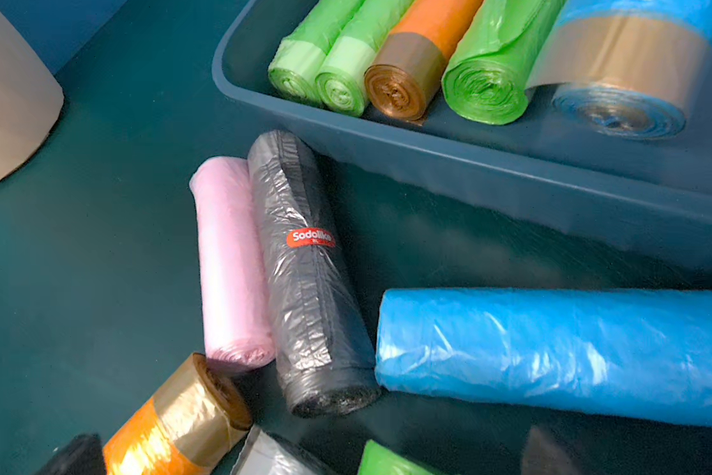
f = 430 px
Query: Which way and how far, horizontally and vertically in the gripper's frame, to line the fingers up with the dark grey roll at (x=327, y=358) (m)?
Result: Move 0.009m right and 0.045m down.
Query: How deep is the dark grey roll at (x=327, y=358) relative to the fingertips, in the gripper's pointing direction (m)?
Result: Approx. 0.082m.
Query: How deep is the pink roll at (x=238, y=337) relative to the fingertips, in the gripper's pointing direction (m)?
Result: Approx. 0.114m.
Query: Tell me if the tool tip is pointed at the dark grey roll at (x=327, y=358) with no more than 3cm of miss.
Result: No
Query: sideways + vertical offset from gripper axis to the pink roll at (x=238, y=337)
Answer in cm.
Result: Go 3.5cm left and 6.2cm down.
